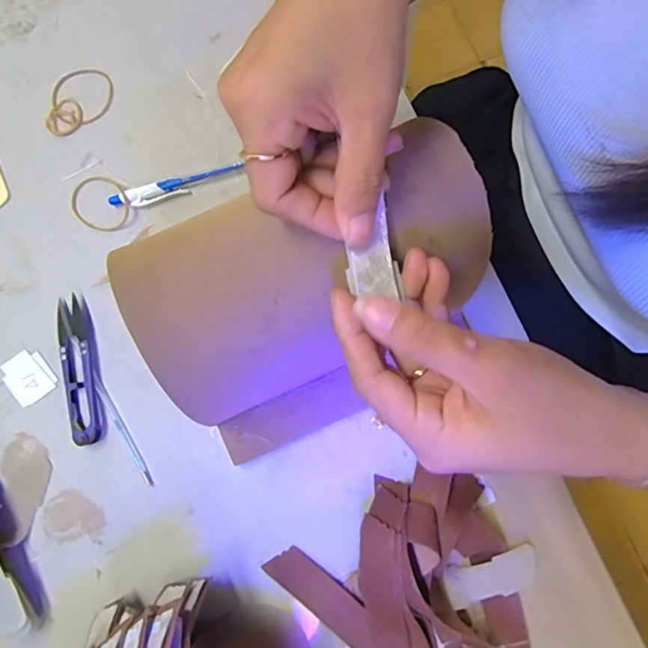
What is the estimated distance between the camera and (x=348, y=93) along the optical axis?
18.7 cm

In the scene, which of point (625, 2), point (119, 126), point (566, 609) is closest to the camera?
point (625, 2)

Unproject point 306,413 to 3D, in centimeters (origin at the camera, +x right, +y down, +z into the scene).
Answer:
(-1.2, 6.1, 33.3)

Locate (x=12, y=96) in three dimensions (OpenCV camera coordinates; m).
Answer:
(-0.239, -0.174, 0.378)

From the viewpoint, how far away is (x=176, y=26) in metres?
0.39

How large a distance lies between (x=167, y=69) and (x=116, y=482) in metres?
0.31

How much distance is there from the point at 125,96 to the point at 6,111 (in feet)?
0.29

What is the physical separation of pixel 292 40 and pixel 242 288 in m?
0.11

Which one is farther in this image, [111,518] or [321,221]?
[111,518]

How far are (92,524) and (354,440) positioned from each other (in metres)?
0.18

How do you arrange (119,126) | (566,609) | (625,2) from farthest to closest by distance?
(119,126) → (566,609) → (625,2)

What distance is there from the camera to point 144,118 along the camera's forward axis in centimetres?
37.5

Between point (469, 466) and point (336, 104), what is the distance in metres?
0.15

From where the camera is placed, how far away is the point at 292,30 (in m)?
0.18

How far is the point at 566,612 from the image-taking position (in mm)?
316

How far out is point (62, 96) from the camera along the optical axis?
0.38m

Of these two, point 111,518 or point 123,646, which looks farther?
point 111,518

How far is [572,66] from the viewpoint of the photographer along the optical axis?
0.742ft

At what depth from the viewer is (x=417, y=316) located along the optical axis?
0.643 feet

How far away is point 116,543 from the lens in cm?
32.6

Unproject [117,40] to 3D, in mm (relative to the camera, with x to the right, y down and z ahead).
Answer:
(-163, -224, 388)

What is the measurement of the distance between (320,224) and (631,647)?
0.34m

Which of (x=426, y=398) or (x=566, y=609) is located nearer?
(x=426, y=398)
